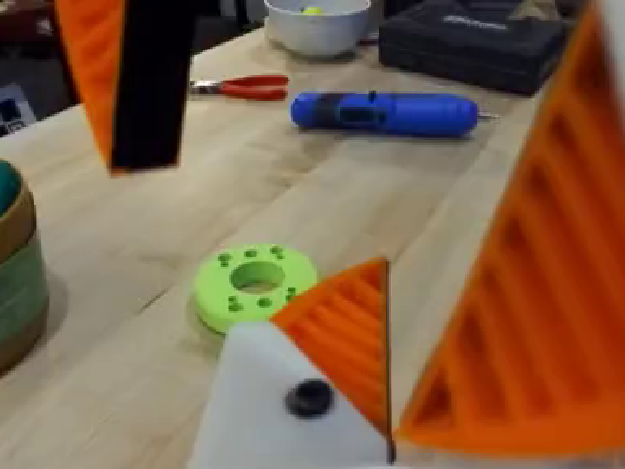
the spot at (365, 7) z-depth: 85.1 centimetres
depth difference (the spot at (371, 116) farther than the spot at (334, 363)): 52.3 centimetres
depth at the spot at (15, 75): 171.3 centimetres
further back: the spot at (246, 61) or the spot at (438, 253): the spot at (246, 61)
